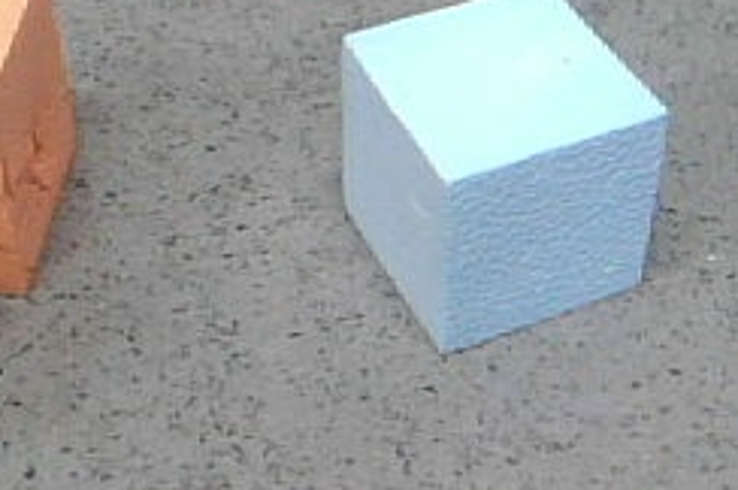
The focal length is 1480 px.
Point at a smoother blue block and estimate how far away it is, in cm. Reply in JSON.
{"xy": [500, 137], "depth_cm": 33.8}
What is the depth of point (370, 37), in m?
0.362
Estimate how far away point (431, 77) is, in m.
0.353
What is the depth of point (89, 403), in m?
0.354
